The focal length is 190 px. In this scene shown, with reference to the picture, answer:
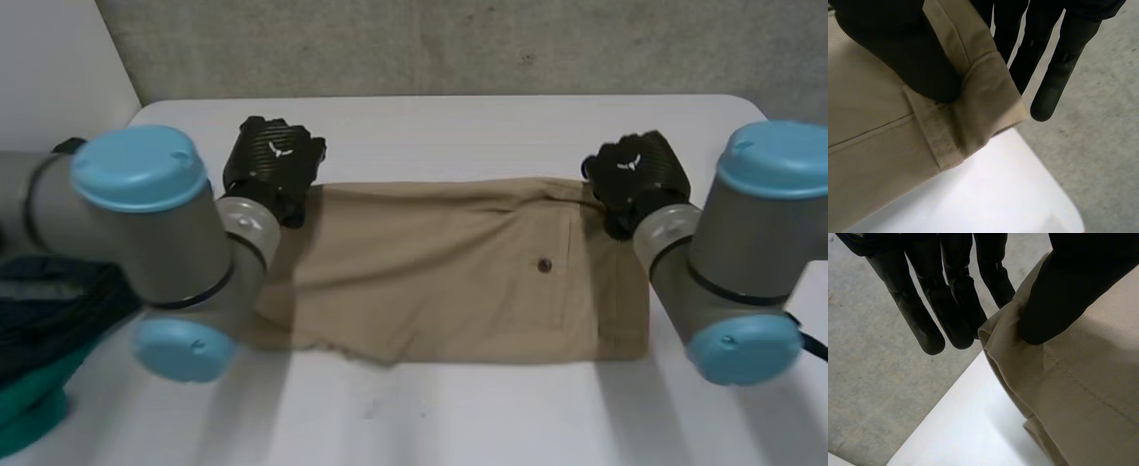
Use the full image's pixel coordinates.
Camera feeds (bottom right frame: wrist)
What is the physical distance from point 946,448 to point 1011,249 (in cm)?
61.9

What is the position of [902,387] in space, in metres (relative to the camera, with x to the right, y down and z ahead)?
(-0.242, 0.109, 0.565)

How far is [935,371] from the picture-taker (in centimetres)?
59.3

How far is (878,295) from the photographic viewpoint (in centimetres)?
52.1

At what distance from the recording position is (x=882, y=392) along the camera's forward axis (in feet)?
1.800

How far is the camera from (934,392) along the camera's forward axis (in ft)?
1.964

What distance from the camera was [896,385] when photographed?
0.559 m

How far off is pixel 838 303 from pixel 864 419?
1.068 ft

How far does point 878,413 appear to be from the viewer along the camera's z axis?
0.550m

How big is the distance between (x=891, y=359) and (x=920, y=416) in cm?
19.4

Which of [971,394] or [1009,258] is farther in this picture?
[1009,258]

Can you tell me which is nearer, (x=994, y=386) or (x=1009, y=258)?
(x=994, y=386)

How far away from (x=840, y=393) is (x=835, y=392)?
0.51 inches

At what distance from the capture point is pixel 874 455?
21.93 inches

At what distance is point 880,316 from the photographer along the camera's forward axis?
20.78 inches

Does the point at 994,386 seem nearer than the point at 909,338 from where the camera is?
Yes

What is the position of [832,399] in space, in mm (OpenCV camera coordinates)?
(-409, 131, 509)
